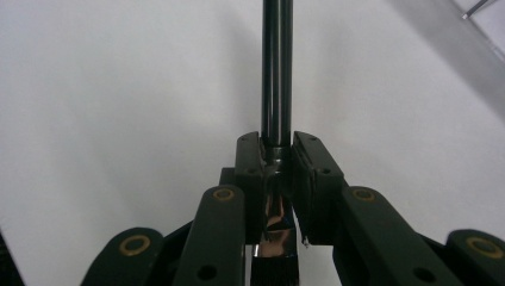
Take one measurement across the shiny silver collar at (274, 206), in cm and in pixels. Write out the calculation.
Real span ≈ 3.1 cm
Edges: (274, 163), (274, 256)
Span in the image = 256 - 163 = 93 px
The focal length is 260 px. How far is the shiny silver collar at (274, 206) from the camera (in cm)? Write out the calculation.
Depth = focal length * real span / span in the image = 260 * 3.1 / 93 = 8.7 cm
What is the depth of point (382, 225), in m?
0.060
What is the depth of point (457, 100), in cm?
13.5
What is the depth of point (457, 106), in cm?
13.5
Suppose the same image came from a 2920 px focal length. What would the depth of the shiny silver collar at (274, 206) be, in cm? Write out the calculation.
Depth = focal length * real span / span in the image = 2920 * 3.1 / 93 = 97.3 cm
